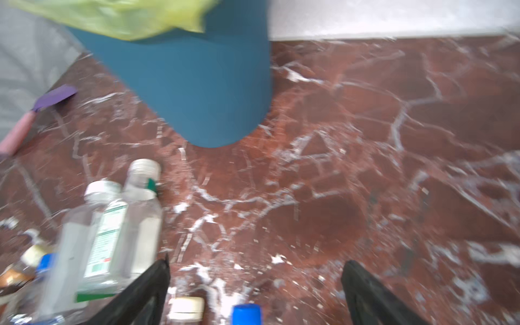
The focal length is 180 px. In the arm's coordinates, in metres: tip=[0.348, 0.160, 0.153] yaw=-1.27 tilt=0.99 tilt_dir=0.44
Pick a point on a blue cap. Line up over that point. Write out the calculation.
Blue cap: at (246, 313)
Going straight down, the gripper lands at: (277, 269)
Error right in the picture ~ -0.027 m
Error up in the picture ~ -0.033 m
Picture right, in the arm's axes = (cos(yaw), sin(yaw)) = (cos(-1.27), sin(-1.27)) = (0.296, -0.955)
Picture up, in the arm's axes = (-sin(yaw), cos(yaw)) = (0.955, 0.296)
Move = error right * picture right + error up * picture up = -0.027 * (0.296, -0.955) + (-0.033) * (0.955, 0.296) = (-0.040, 0.016) m
Target = tip + move = (0.348, 0.160) + (-0.040, 0.016) = (0.308, 0.176) m
Length of the move = sqrt((-0.040)**2 + 0.016**2) = 0.043 m
Already lined up (within 0.02 m)? 0.043 >= 0.02, so no
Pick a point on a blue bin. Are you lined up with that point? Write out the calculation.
Blue bin: at (199, 77)
Going straight down, the gripper lands at: (277, 269)
Error right in the picture ~ -0.056 m
Error up in the picture ~ 0.164 m
Picture right, in the arm's axes = (cos(yaw), sin(yaw)) = (cos(-1.27), sin(-1.27)) = (0.296, -0.955)
Picture up, in the arm's axes = (-sin(yaw), cos(yaw)) = (0.955, 0.296)
Move = error right * picture right + error up * picture up = -0.056 * (0.296, -0.955) + 0.164 * (0.955, 0.296) = (0.140, 0.102) m
Target = tip + move = (0.348, 0.160) + (0.140, 0.102) = (0.488, 0.262) m
Length of the move = sqrt(0.140**2 + 0.102**2) = 0.173 m
Lined up (within 0.02 m)? 0.173 >= 0.02, so no
